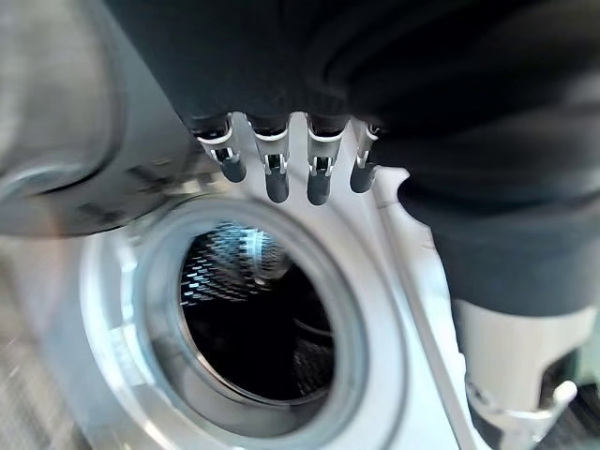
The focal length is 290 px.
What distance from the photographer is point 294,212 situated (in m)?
0.284

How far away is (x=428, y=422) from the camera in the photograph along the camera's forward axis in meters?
0.283

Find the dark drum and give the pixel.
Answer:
(253, 318)

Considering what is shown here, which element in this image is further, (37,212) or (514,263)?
(37,212)

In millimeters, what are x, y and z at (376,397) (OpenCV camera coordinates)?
(72, 160, 297)

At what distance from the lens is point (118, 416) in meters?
0.416

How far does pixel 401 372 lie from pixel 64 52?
1.132ft

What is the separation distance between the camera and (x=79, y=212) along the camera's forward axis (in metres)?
0.274

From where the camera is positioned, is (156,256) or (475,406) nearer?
(475,406)

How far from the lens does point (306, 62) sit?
2.36 inches

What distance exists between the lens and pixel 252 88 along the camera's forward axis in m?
0.072

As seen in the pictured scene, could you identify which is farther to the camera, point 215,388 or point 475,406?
point 215,388

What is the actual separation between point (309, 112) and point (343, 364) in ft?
0.915

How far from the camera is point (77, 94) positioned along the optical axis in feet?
0.600

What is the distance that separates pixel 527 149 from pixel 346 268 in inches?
9.26

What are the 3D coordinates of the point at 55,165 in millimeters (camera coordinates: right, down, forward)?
(-187, -56, 220)

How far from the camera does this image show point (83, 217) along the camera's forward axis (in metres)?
0.282

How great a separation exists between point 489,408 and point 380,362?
0.217 metres
